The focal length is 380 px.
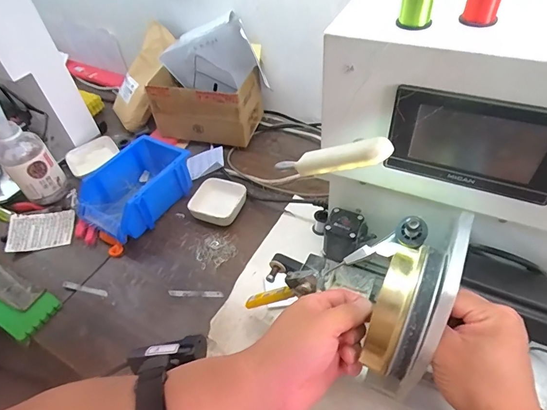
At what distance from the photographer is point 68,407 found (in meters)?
0.307

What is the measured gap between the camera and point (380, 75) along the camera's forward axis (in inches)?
12.62

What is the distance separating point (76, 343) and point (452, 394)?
0.460 metres

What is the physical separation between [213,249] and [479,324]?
1.285 feet

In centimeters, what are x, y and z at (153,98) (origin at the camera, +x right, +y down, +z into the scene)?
(-23.7, -21.0, 73.6)

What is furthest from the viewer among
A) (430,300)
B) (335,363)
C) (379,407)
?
(379,407)

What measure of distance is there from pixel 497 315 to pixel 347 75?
0.762 ft

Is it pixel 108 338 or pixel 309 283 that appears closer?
pixel 309 283

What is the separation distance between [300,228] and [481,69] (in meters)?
0.387

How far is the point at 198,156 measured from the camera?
0.767m

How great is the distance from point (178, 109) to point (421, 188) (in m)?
0.516

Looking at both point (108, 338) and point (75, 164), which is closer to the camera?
point (108, 338)

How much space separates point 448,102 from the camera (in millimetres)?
299

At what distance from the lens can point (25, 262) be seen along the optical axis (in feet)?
2.020

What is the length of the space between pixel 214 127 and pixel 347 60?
0.471 metres

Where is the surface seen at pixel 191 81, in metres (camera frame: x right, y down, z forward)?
(-0.187, -0.281, 0.857)

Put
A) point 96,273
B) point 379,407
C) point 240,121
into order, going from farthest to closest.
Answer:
point 240,121 > point 96,273 > point 379,407

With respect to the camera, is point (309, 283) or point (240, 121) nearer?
point (309, 283)

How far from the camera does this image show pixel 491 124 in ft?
0.982

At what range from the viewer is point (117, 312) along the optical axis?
53.8cm

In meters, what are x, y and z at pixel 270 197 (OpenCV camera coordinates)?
(-0.006, -0.013, 0.668)

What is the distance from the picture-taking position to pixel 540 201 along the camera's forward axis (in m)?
0.323

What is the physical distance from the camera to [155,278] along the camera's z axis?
1.886 feet
